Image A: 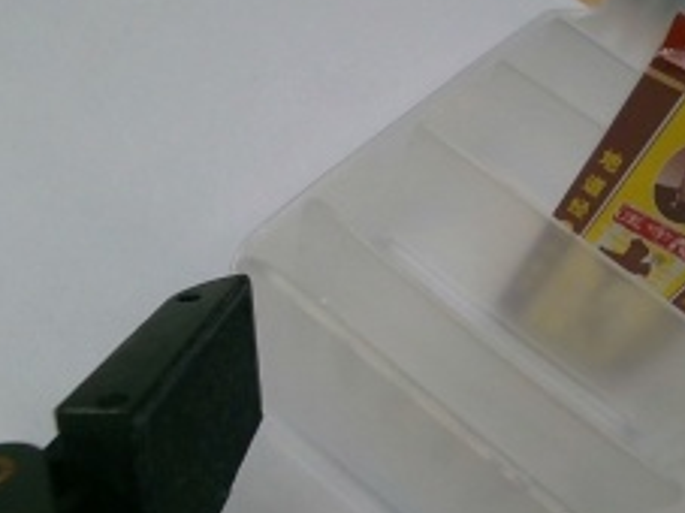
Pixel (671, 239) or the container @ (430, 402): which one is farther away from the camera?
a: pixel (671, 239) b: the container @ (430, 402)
a
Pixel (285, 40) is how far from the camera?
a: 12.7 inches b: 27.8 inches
a
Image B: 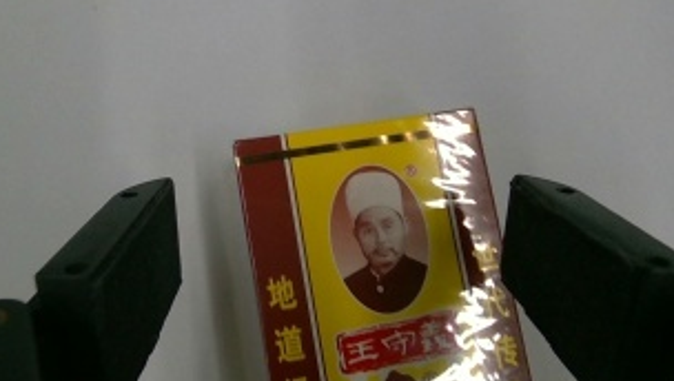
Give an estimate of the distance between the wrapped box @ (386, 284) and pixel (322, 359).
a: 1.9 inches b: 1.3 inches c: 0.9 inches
c
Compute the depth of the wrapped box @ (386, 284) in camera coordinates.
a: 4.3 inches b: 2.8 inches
a
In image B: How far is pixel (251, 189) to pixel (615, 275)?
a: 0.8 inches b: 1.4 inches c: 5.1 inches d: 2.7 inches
d
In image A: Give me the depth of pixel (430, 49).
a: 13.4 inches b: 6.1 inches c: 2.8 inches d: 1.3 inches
a
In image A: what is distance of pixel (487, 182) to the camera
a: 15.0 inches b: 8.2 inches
b
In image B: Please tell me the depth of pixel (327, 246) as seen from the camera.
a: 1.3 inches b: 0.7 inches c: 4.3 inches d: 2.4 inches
c
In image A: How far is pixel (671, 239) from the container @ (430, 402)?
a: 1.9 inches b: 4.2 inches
b
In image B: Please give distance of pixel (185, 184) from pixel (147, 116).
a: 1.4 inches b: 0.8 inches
b
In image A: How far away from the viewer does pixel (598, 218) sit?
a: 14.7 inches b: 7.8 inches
b
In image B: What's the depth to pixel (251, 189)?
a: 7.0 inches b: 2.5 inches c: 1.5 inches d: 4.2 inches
d
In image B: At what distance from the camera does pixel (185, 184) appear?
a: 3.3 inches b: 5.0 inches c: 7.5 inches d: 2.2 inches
b
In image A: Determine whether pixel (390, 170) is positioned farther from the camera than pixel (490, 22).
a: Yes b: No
b
